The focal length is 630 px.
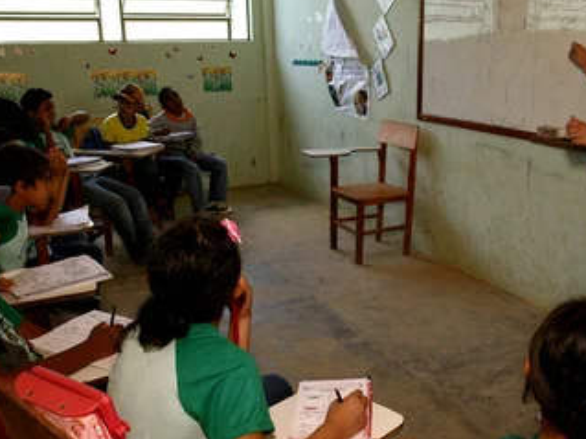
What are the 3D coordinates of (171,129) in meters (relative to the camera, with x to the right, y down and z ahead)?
(-0.94, -0.72, 5.26)

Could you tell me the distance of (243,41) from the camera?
6.15 meters

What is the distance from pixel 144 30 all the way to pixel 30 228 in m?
3.63

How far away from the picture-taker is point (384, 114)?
446 centimetres

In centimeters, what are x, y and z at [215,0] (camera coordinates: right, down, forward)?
(-69, -202, 608)

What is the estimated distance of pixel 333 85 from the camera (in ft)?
17.0

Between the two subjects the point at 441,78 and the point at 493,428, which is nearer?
the point at 493,428

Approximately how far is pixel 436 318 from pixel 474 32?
5.24ft

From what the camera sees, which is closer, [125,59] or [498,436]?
[498,436]

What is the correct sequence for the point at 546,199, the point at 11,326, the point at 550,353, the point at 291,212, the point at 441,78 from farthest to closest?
the point at 291,212, the point at 441,78, the point at 546,199, the point at 11,326, the point at 550,353

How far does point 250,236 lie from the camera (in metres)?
4.75

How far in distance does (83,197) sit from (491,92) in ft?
8.68

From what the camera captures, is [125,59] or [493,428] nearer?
[493,428]

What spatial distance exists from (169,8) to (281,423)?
5328 millimetres

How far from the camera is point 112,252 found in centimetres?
458

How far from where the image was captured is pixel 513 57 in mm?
3174

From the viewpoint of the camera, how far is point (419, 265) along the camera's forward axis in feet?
13.2

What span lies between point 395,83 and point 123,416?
3.54m

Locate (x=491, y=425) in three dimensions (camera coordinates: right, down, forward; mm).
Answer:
(728, 757, 2241)

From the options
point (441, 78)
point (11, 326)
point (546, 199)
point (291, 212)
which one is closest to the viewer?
point (11, 326)

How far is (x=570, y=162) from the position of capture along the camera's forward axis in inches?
115

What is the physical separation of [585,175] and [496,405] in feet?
3.97

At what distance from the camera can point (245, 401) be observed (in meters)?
1.02
